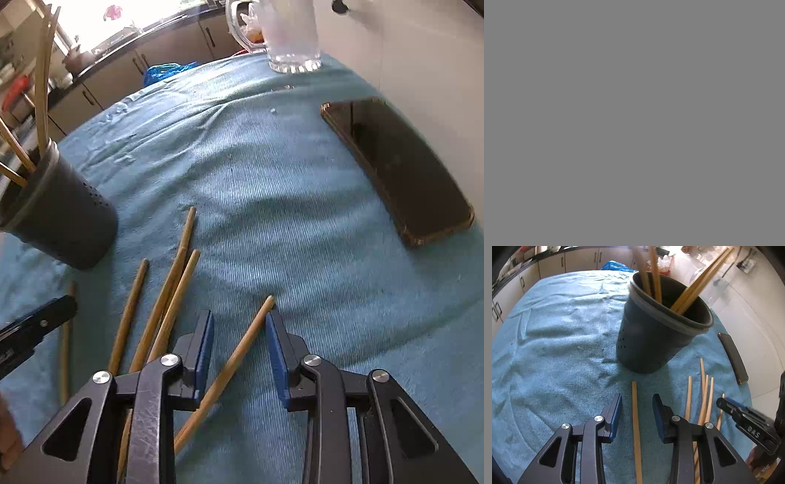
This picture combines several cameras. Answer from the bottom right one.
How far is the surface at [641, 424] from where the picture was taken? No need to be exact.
The depth is 12 centimetres.
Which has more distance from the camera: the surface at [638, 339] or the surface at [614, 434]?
Probably the surface at [638, 339].
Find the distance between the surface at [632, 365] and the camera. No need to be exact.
Approximately 14 centimetres.
